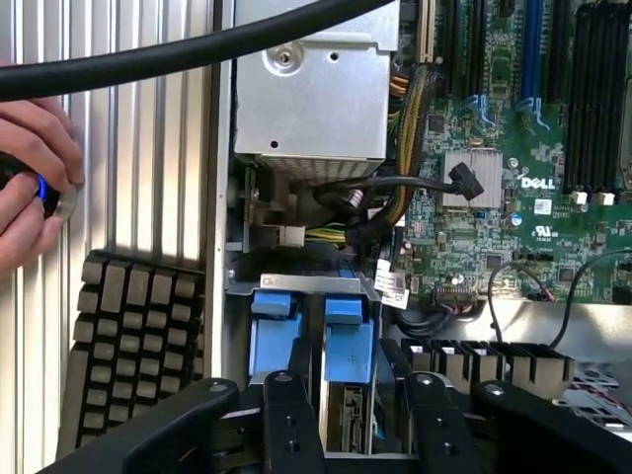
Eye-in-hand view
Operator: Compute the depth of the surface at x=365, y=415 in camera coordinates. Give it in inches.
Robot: 7.1
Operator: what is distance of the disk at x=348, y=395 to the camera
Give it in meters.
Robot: 0.180
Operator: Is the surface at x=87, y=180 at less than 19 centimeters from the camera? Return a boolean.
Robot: false
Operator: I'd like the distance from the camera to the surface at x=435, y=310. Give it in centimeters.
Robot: 30.9
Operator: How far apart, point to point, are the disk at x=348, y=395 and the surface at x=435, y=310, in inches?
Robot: 6.0
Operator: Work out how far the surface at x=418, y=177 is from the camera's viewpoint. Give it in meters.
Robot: 0.223
